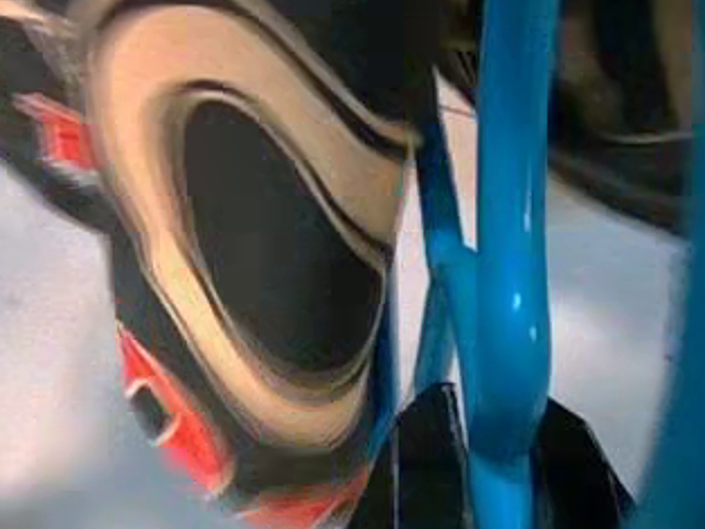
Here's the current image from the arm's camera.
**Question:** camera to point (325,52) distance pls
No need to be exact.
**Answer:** 10 centimetres

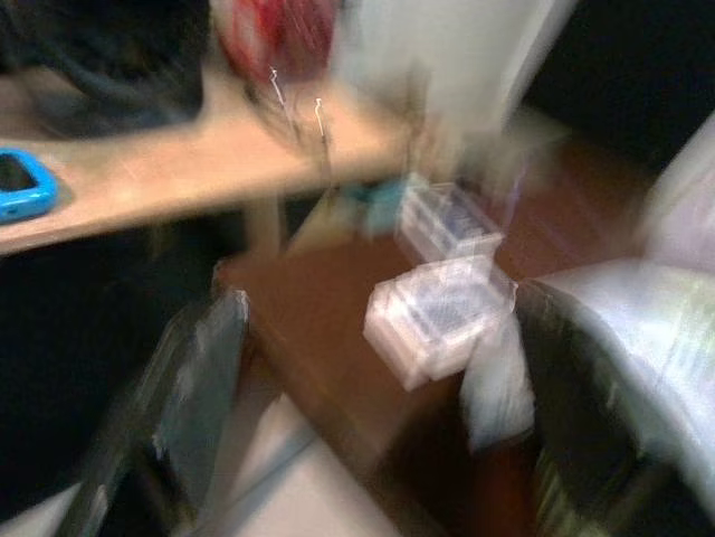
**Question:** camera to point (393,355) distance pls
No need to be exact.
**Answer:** 34 centimetres

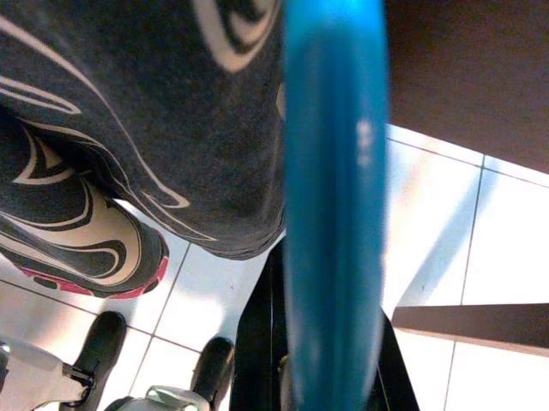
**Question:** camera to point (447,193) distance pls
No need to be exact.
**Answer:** 73 centimetres

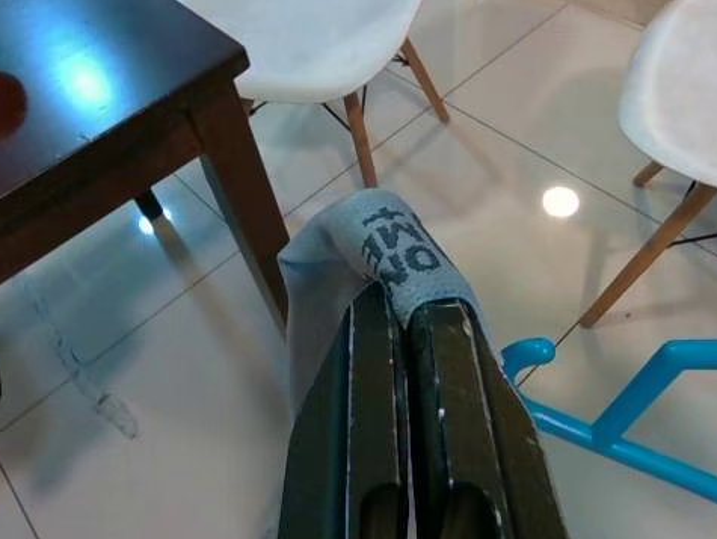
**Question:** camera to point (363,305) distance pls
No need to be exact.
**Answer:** 9 centimetres

